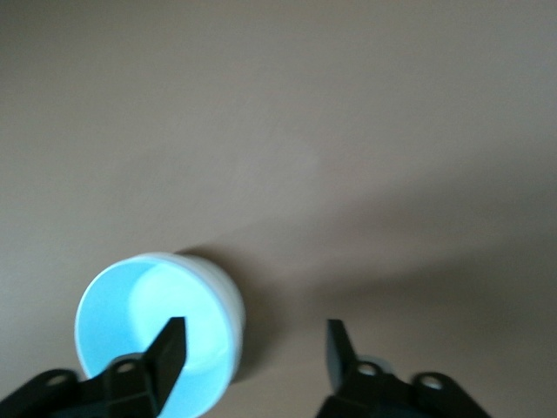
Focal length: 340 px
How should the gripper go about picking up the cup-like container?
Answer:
Close the fingers gently on opposite sides of its wall so it isn't squashed or rolled away.
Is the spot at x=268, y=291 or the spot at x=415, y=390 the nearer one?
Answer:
Of the spot at x=268, y=291 and the spot at x=415, y=390, the lower depth value goes to the spot at x=415, y=390.
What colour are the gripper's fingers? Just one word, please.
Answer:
Black
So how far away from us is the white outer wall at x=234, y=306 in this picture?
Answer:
In this image, the depth of the white outer wall at x=234, y=306 is roughly 26.0 centimeters.
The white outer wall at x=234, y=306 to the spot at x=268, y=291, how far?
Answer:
Measured point to point, the white outer wall at x=234, y=306 and the spot at x=268, y=291 are 3.1 centimeters apart.
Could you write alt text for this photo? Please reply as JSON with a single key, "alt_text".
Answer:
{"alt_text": "A round, open container with a pale blue inside lies tipped over on a plain greyish surface, with two black gripper fingers in the foreground."}
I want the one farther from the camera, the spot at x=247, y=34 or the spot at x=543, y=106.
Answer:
As for the spot at x=247, y=34 and the spot at x=543, y=106, the farther away is the spot at x=247, y=34.
